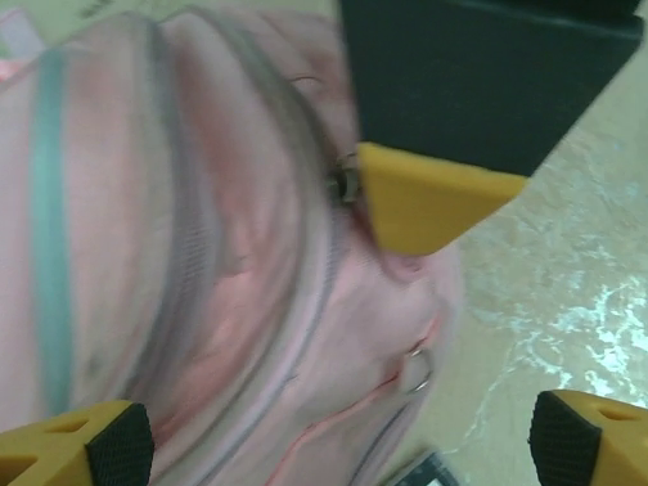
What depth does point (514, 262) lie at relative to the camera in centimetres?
26.8

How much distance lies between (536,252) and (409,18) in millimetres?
219

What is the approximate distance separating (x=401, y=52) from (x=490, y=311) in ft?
0.66

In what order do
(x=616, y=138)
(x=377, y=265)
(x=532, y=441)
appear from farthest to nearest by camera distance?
(x=616, y=138)
(x=377, y=265)
(x=532, y=441)

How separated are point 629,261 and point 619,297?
0.073ft

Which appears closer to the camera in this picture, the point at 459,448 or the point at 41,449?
the point at 41,449

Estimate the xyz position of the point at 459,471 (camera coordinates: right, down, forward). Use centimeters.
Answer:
(6.2, 10.4, 22.8)

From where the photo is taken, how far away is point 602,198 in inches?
10.94

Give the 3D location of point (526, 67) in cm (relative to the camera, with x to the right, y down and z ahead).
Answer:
(3.4, -3.0, 8.3)

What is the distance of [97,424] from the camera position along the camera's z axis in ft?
0.26

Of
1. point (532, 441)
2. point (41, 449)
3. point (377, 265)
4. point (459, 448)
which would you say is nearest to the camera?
point (41, 449)

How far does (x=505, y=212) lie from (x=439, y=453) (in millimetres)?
134

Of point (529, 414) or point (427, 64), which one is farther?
point (529, 414)

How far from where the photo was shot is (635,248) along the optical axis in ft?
0.86

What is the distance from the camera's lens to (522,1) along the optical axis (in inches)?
2.96

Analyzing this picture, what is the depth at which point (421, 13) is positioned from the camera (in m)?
0.08

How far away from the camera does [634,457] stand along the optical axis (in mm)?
65

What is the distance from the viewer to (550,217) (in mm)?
277

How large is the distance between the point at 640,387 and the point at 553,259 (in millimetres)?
73

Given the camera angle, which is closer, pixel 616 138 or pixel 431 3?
pixel 431 3

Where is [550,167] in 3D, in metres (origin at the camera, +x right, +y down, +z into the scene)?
(0.133, -0.044, 0.290)

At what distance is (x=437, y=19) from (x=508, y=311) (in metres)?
0.21

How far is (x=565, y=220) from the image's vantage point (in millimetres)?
275
